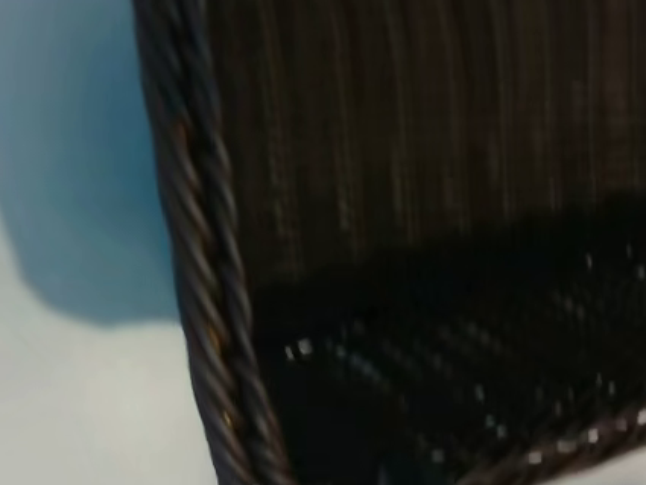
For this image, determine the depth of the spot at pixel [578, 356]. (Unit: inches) Roughly 10.9 in
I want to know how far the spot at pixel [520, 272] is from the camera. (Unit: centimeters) Roughly 31.6 cm
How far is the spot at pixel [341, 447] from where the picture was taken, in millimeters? Roughly 227 mm
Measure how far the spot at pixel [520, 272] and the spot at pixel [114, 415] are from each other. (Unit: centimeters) Roughly 16.3 cm
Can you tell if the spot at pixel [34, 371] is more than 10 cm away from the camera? Yes
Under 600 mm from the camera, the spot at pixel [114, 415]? Yes
